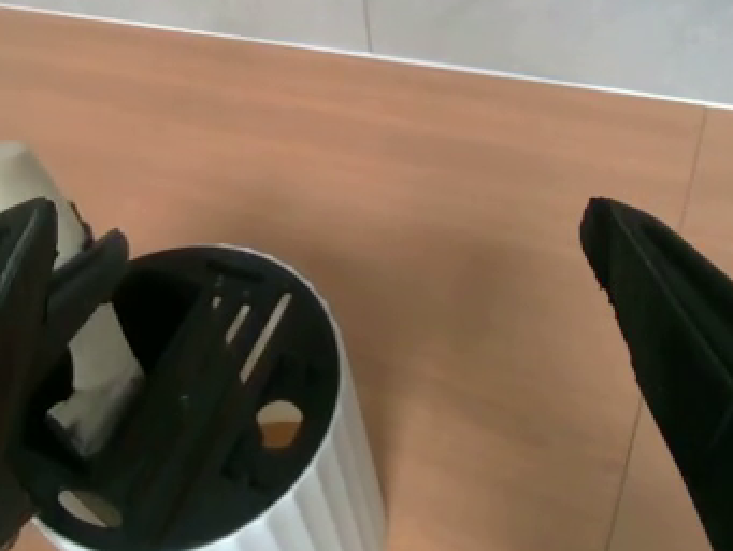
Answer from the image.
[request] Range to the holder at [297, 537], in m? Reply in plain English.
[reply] About 0.288 metres from the camera.
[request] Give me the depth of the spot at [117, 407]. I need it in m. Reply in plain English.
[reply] That's 0.296 metres.
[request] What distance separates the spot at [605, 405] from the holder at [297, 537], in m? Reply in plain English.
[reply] Straight line: 0.286 metres.
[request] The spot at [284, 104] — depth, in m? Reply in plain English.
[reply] The depth is 0.753 metres.
